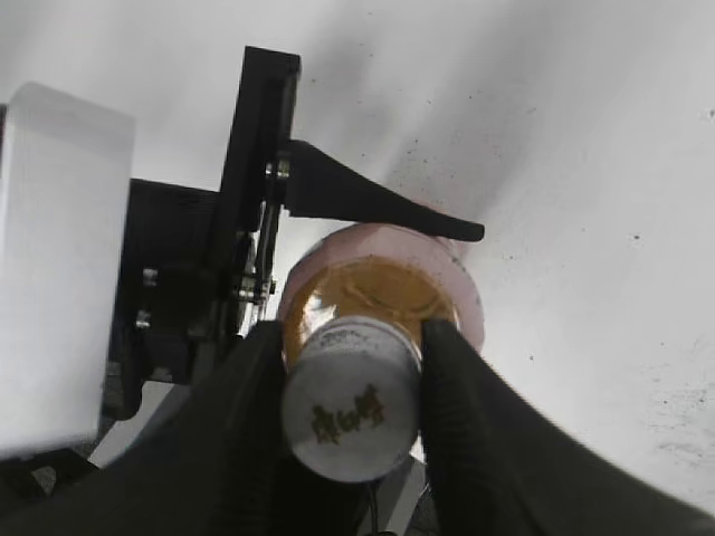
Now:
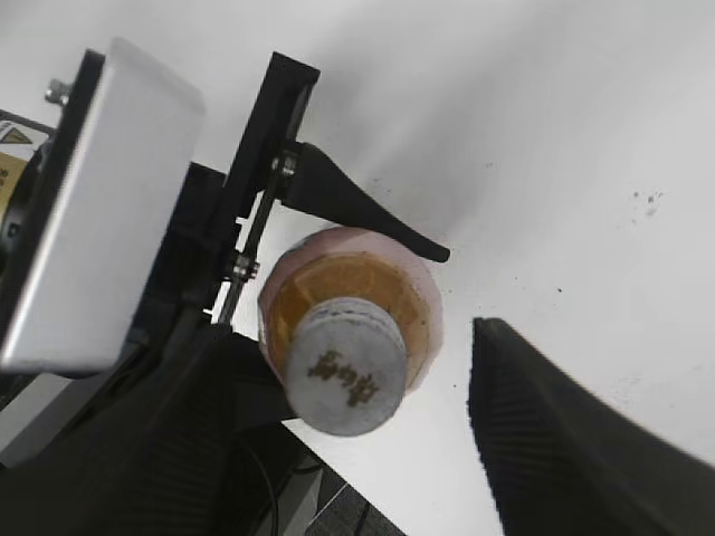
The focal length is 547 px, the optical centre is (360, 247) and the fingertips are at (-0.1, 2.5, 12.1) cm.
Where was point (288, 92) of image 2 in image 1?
[271, 86]
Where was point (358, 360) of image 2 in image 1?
[353, 397]
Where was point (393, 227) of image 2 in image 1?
[412, 214]
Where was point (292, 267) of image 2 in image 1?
[298, 283]
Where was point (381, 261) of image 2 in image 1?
[390, 264]
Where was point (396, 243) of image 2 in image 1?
[413, 235]
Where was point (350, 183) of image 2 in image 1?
[352, 177]
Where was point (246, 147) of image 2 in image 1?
[233, 158]
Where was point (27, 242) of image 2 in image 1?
out of view
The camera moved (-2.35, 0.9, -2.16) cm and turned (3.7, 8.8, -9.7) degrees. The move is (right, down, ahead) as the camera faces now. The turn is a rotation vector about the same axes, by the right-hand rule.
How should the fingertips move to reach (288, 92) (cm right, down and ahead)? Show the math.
Match in image 1: (271, 86)
Lens distortion: small
Without the rotation = (271, 86) rotated by (-3.7, -8.8, 9.7) degrees = (211, 99)
Disparity in x = 211 − 288 = -77 px
Pixels from centre = 211 − 360 = -149 px
Depth = (focal length × move right − pixels from centre × move ahead) / disparity = (547 × (-2.35) − (-149) × (-2.16)) / (-77) = (-1285.45 − 321.84) / (-77) = -1607.29 / (-77) = 20.9 cm
Right of the camera = (x − centre x) × depth / focal length = (288 − 360) × 20.9 / 547 = -2.8 cm
Down from the camera = (y − centre y) × depth / focal length = (92 − 247) × 20.9 / 547 = -5.9 cm
From the fingertips = (right, down, depth) − fingertips = (-2.8, -5.9, 20.9) − (-0.1, 2.5, 12.1) = (-2.7, -8.4, 8.8) cm
Would closing now pinch that exact spot? no
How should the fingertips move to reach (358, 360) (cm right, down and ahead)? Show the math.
Match in image 1: (353, 397)
Lens distortion: small
Without the rotation = (353, 397) rotated by (-3.7, -8.8, 9.7) degrees = (238, 428)
Disparity in x = 238 − 358 = -120 px
Pixels from centre = 238 − 360 = -122 px
Depth = (focal length × move right − pixels from centre × move ahead) / disparity = (547 × (-2.35) − (-122) × (-2.16)) / (-120) = (-1285.45 − 263.52) / (-120) = -1548.97 / (-120) = 12.9 cm
Right of the camera = (x − centre x) × depth / focal length = (358 − 360) × 12.9 / 547 = 0.0 cm
Down from the camera = (y − centre y) × depth / focal length = (360 − 247) × 12.9 / 547 = 2.7 cm
From the fingertips = (right, down, depth) − fingertips = (0.0, 2.7, 12.9) − (-0.1, 2.5, 12.1) = (0.1, 0.2, 0.8) cm
Would closing now pinch that exact spot? maybe
